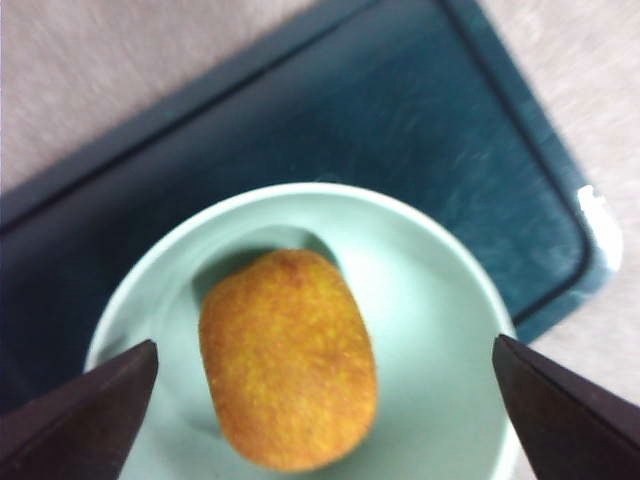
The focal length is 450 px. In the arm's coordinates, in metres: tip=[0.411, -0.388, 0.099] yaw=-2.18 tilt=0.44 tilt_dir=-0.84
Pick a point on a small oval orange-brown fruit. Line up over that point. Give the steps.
Small oval orange-brown fruit: at (288, 360)
Spot straight below the gripper: (325, 341)
Offset right in the image: about -0.012 m
Offset up in the image: about -0.004 m
Image right, in the arm's axes = (cos(yaw), sin(yaw)) = (cos(-2.18), sin(-2.18)) = (-0.572, -0.820)
Image up, in the arm's axes = (-sin(yaw), cos(yaw)) = (0.820, -0.572)
Move = offset right * image right + offset up * image up = -0.012 * (-0.572, -0.820) + (-0.004) * (0.820, -0.572) = (0.004, 0.012) m
New position = tip + move = (0.411, -0.388) + (0.004, 0.012) = (0.415, -0.376) m
Distance to move = sqrt(0.004^2 + 0.012^2) = 0.013 m
Lined up before the move (within 0.02 m)? 0.013 < 0.02, so yes
